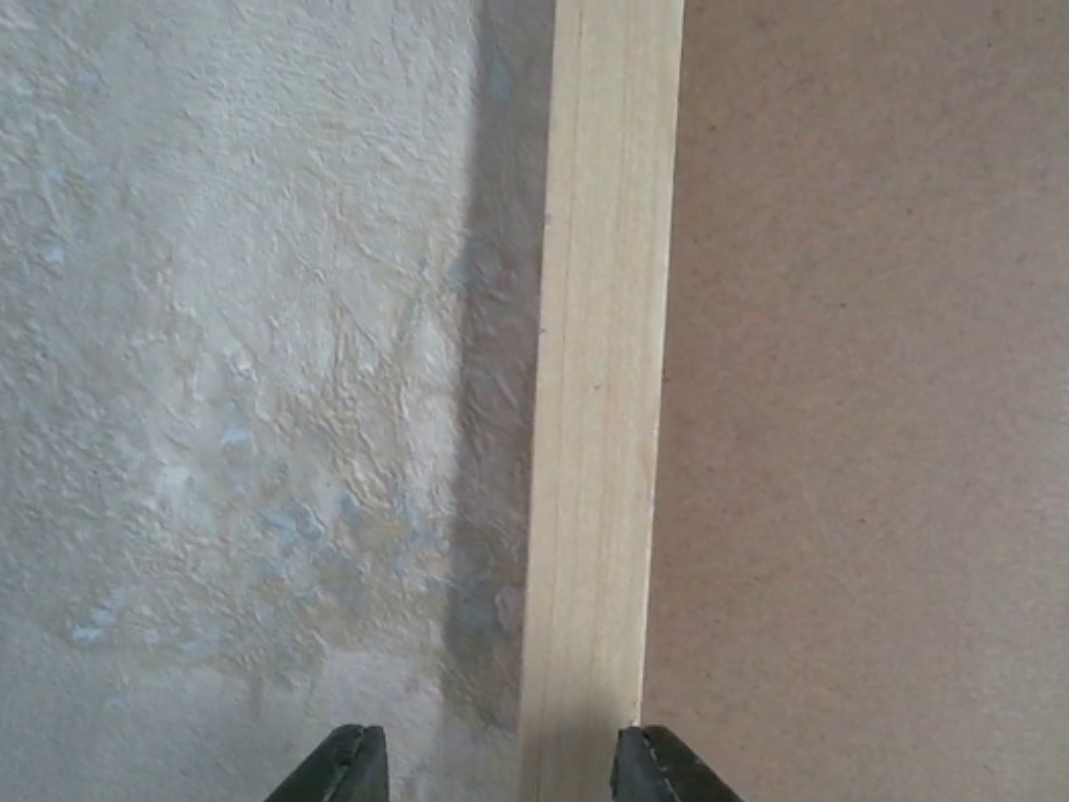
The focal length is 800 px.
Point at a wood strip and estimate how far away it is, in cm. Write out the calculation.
Position in the image: (615, 45)
Edges: (533, 486), (651, 492)
Span in the image = sqrt((651 - 533)^2 + (492 - 486)^2) = 118 px
Actual span: about 1.4 cm
Distance from the camera = focal length * actual span / span in the image = 800 * 1.4 / 118 = 9.5 cm
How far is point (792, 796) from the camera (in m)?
0.107
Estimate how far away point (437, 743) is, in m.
0.116
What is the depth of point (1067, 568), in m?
0.102
